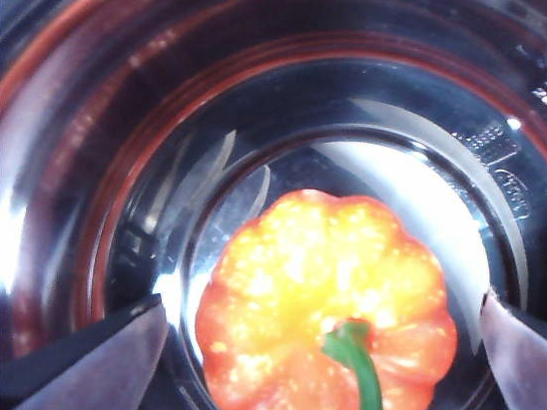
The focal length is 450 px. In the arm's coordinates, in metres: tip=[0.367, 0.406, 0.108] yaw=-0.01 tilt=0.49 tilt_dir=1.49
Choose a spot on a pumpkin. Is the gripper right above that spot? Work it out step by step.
Pumpkin: at (327, 363)
Where the gripper would land: (325, 304)
Gap right in the image ≈ 0.000 m
Gap up in the image ≈ -0.013 m
Image right, in the arm's axes = (cos(yaw), sin(yaw)) = (cos(-0.01), sin(-0.01)) = (1.000, -0.010)
Image up, in the arm's axes = (-sin(yaw), cos(yaw)) = (0.010, 1.000)
Move = gap right * image right + gap up * image up = 0.000 * (1.000, -0.010) + (-0.013) * (0.010, 1.000) = (0.000, -0.013) m
Goal = tip + move = (0.367, 0.406) + (0.000, -0.013) = (0.367, 0.393) m
Length of the move = sqrt(0.000^2 + (-0.013)^2) = 0.013 m
Lined up (within 0.02 m)? 0.013 < 0.02, so yes
